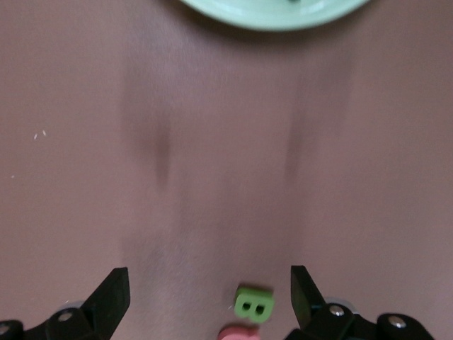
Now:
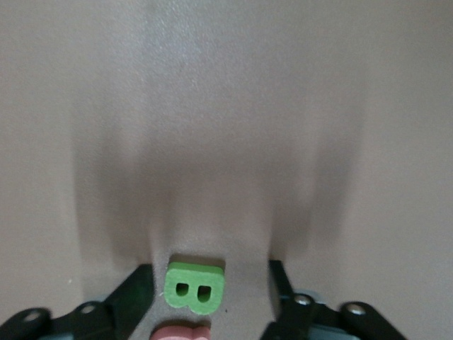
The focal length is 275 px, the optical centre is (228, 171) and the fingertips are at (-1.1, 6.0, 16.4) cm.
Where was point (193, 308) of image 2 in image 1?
[251, 318]
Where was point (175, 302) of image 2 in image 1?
[240, 314]
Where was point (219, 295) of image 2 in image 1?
[269, 311]
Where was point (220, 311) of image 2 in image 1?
[266, 320]
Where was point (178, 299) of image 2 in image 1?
[242, 313]
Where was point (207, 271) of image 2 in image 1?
[263, 295]
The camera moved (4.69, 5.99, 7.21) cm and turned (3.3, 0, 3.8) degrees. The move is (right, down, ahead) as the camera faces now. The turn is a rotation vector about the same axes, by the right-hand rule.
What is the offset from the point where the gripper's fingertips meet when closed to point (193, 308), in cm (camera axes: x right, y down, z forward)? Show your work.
Match in image 1: (251, 318)
Lens distortion: small
With the camera's turn undone = (251, 318) rotated by (-3.3, 0, -3.8) degrees = (262, 337)
Shift in x = 262 - 193 = 69 px
Pixels from centre = 262 - 228 = 34 px
Depth = (focal length · move right - pixels from centre · move ahead) / shift = (275 · 4.69 - 34 · 7.21) / 69 = (1289.75 - 245.14) / 69 = 1044.61 / 69 = 15.1 cm
Right of the camera = (x - centre x) · depth / focal length = (193 - 228) · 15.1 / 275 = -1.9 cm
Down from the camera = (y - centre y) · depth / focal length = (308 - 171) · 15.1 / 275 = 7.5 cm
Offset = (right, down, depth) - fingertips = (-1.9, 7.5, 15.1) - (-1.1, 6.0, 16.4) = (-0.8, 1.5, -1.3) cm
Between the fingers? maybe
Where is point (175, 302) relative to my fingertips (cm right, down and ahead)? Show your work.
Match in image 1: (240, 314)
Lens distortion: small
With the camera's turn undone = (240, 314) rotated by (-3.3, 0, -3.8) degrees = (251, 334)
Shift in x = 251 - 175 = 76 px
Pixels from centre = 251 - 228 = 23 px
Depth = (focal length · move right - pixels from centre · move ahead) / shift = (275 · 4.69 - 23 · 7.21) / 76 = (1289.75 - 165.83) / 76 = 1123.92 / 76 = 14.8 cm
Right of the camera = (x - centre x) · depth / focal length = (175 - 228) · 14.8 / 275 = -2.9 cm
Down from the camera = (y - centre y) · depth / focal length = (302 - 171) · 14.8 / 275 = 7.1 cm
Offset = (right, down, depth) - fingertips = (-2.9, 7.1, 14.8) - (-1.1, 6.0, 16.4) = (-1.8, 1.1, -1.6) cm
Between the fingers? yes
